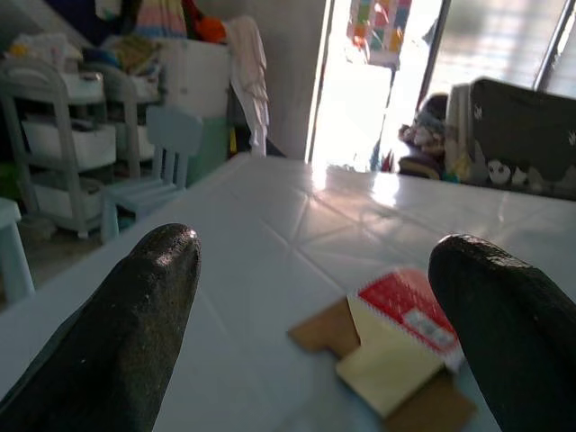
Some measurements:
Prompt: What's the spatial distance between point (14, 319) and point (413, 416) (cm)? Return JSON.
Response: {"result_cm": 25.3}

Prompt: What's the spatial distance between point (251, 267) and point (163, 313) (cm)? Return JSON.
Response: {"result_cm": 26.6}

Prompt: What's the spatial distance between point (160, 261) and point (369, 386) (cm)? Return JSON.
Response: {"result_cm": 17.7}

Prompt: what depth is point (251, 267) at
(in cm) Return JSON.
Response: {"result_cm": 33.7}

